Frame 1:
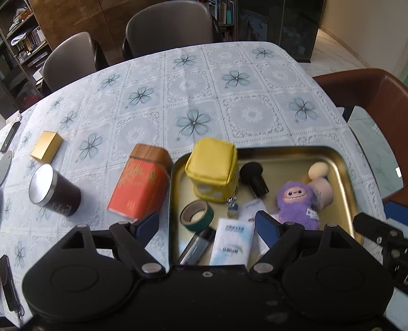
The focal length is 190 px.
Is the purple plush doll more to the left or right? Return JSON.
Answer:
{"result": "right"}
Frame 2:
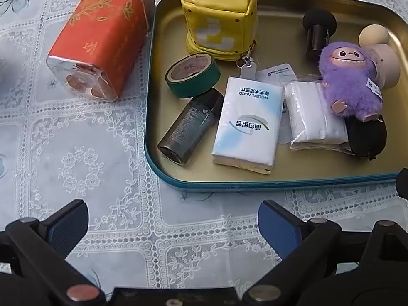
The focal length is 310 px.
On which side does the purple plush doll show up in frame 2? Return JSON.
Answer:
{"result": "right"}
